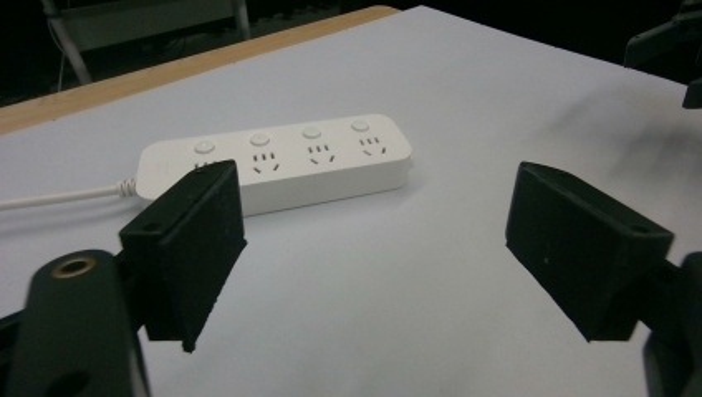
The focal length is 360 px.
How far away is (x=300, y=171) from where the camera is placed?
262 millimetres

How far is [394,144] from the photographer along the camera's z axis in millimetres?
291

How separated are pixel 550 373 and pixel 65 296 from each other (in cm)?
22.2

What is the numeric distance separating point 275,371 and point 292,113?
10.26 inches

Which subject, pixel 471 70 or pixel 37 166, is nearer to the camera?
pixel 37 166

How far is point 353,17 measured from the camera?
2.140ft

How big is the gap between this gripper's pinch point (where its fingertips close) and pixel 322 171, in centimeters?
15.8

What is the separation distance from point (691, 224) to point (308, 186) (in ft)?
0.994

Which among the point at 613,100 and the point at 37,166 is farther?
the point at 613,100

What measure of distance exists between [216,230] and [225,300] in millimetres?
148

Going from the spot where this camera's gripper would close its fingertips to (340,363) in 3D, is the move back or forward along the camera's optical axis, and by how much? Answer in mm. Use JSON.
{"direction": "forward", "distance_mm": 88}

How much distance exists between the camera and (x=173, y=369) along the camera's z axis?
7.44 inches

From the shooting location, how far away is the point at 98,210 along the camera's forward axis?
266 mm

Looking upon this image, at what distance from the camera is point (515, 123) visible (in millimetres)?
384

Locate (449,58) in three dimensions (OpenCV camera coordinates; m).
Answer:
(0.136, -0.195, 0.498)

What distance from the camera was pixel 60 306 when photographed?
0.190 feet

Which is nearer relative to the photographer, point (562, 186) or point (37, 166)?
point (562, 186)

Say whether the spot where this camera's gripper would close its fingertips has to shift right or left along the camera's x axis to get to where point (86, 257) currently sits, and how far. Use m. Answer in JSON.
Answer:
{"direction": "left", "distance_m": 0.057}

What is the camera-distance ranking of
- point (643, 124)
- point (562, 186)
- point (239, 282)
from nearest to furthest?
point (562, 186)
point (239, 282)
point (643, 124)

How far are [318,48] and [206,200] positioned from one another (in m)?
0.466

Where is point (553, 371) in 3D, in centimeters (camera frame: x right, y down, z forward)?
(11.1, 9.5, 19.6)

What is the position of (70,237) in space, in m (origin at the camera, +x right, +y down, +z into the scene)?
(-0.195, 0.027, 0.248)

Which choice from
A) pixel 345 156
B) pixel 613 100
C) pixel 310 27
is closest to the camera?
pixel 345 156

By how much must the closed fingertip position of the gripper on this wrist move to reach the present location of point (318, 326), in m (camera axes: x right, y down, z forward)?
(-0.024, 0.080, 0.102)

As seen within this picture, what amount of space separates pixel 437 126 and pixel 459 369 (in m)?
0.246

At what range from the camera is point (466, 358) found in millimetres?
200

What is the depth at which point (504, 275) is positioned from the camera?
9.48 inches
